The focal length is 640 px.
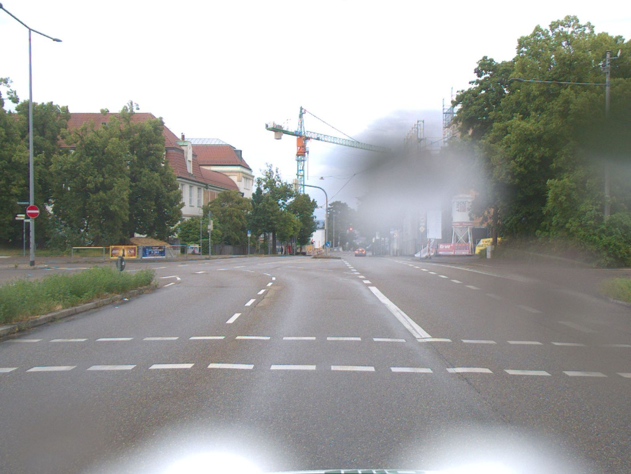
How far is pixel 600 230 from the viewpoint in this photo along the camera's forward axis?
33.2 metres

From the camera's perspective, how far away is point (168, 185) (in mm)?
63877

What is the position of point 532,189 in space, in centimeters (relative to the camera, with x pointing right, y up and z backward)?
(1324, 275, -3843)

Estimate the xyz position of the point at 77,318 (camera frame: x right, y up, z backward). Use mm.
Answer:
(-4612, -1505, -12589)

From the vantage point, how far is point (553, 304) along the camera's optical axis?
15617 millimetres

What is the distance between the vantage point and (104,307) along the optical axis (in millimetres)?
14444

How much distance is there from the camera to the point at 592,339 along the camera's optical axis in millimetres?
9992

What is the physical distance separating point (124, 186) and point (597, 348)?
150 ft

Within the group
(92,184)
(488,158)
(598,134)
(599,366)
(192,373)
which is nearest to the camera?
(192,373)

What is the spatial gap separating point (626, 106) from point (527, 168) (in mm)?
6476

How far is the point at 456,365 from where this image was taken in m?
7.73

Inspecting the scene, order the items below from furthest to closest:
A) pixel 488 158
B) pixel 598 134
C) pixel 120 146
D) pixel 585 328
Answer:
pixel 120 146 > pixel 488 158 > pixel 598 134 > pixel 585 328

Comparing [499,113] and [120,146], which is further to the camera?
[120,146]

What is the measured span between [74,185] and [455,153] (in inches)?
1193

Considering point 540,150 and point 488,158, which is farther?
point 488,158

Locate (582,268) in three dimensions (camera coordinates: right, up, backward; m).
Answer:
(13.70, -1.52, -32.14)

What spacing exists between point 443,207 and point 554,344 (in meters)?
68.0

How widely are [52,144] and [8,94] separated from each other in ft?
25.0

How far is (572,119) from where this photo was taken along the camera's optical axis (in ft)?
117

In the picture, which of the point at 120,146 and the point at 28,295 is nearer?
the point at 28,295

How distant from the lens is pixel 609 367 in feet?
25.5

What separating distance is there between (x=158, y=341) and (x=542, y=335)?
20.3 feet

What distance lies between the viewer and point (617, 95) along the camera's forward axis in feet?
120
